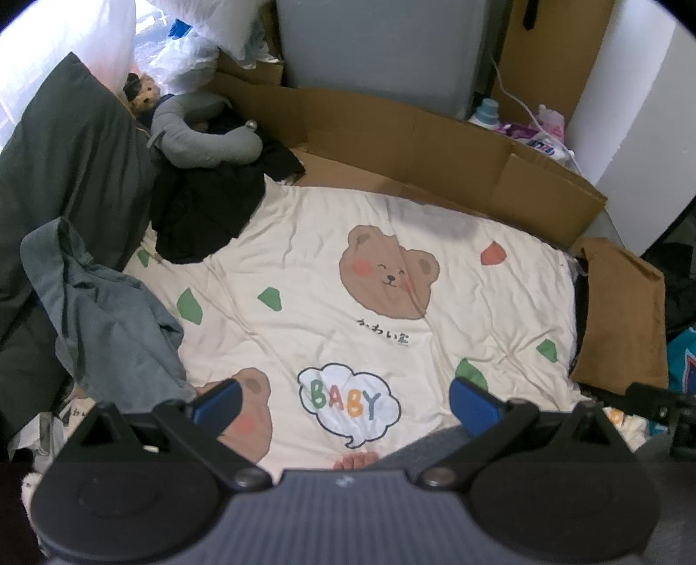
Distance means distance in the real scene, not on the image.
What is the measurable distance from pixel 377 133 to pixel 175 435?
76.4 centimetres

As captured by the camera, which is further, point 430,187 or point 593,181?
point 430,187

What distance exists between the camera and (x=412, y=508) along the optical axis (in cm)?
4.7

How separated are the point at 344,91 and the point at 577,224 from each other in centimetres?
62.4

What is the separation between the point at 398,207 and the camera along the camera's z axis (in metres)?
0.72

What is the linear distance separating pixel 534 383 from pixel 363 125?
0.68m

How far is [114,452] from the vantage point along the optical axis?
0.173 feet

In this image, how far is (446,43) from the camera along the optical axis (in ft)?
1.57

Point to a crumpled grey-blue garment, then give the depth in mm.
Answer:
(109, 322), 480 mm

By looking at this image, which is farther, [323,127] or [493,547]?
[323,127]

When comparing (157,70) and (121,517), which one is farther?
(157,70)

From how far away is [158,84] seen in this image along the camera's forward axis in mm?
592

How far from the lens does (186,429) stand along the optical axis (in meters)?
0.07

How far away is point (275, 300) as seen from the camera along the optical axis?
0.60m

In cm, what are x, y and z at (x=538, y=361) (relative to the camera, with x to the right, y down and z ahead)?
(36.7, 13.2, 52.7)

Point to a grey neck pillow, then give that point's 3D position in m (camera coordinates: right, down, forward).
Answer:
[205, 139], at (-0.323, -0.346, 0.602)

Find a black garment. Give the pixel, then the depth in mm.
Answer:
(205, 217), 629 mm

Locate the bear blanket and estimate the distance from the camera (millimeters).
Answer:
[392, 261], 642 millimeters

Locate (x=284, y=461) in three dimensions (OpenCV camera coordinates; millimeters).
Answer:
(-105, 273, 459)

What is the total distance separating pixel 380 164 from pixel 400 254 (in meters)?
0.28

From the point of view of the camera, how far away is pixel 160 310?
0.56m
